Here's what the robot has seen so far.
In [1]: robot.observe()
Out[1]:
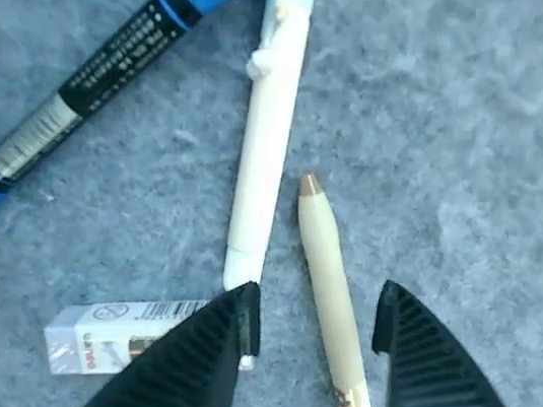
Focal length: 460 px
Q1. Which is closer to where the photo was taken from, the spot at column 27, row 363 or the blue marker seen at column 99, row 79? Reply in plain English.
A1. The blue marker seen at column 99, row 79 sits closer.

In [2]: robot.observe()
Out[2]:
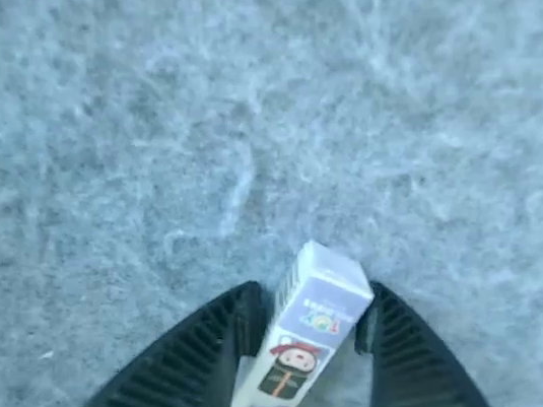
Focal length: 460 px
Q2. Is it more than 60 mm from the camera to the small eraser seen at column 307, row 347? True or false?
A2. true

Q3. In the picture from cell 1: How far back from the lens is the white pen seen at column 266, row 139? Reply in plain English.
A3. Estimated at 126 mm.

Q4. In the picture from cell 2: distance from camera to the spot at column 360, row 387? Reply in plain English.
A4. It's roughly 127 mm from the lens.

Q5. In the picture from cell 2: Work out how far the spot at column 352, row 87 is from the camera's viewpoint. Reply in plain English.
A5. Close to 97 mm.

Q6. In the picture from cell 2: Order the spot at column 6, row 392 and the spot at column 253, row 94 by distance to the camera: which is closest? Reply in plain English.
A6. The closer one is the spot at column 253, row 94.

